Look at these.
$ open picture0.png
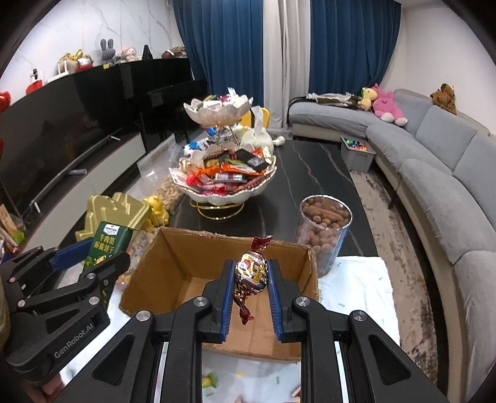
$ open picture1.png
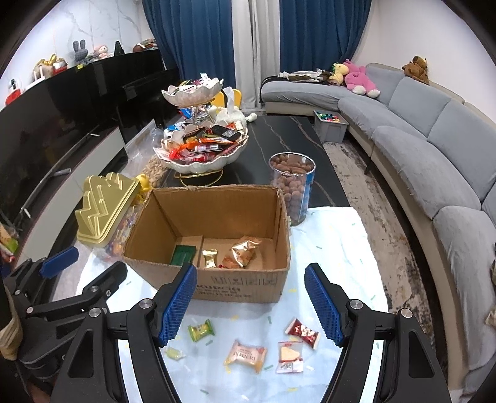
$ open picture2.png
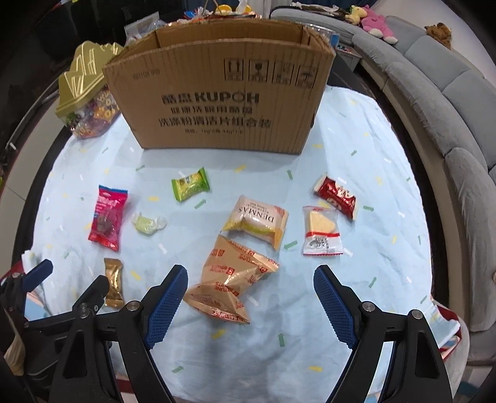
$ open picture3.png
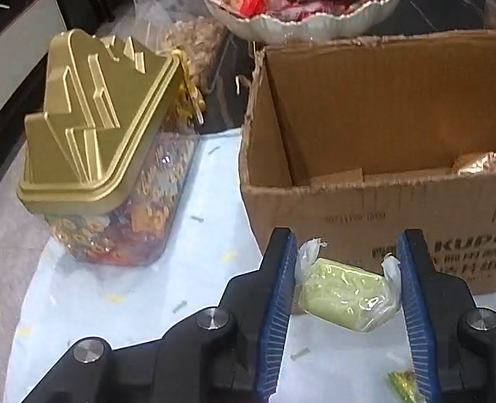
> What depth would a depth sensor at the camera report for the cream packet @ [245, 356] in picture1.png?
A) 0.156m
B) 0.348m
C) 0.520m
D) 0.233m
D) 0.233m
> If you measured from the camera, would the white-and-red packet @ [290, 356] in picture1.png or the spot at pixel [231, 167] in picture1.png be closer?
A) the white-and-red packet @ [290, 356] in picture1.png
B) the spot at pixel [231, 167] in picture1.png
A) the white-and-red packet @ [290, 356] in picture1.png
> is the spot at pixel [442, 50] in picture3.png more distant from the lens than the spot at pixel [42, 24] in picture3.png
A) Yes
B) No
B) No
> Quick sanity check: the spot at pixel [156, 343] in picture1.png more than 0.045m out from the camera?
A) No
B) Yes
B) Yes
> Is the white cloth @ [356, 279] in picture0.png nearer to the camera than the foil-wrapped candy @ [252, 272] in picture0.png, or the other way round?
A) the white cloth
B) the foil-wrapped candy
B) the foil-wrapped candy
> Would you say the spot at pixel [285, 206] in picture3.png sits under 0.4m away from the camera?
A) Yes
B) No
A) Yes
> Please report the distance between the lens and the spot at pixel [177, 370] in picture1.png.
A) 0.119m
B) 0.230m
B) 0.230m
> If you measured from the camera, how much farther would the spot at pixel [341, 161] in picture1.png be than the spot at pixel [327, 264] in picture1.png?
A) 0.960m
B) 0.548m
A) 0.960m
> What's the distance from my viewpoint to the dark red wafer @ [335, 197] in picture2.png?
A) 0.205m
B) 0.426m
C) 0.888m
A) 0.205m
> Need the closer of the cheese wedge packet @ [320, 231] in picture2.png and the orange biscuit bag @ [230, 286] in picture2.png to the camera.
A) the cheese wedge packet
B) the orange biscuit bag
B) the orange biscuit bag
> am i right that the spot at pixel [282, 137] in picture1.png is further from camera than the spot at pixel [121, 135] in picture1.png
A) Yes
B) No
B) No
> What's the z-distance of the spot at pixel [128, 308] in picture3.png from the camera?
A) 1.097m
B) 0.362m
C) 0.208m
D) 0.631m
B) 0.362m
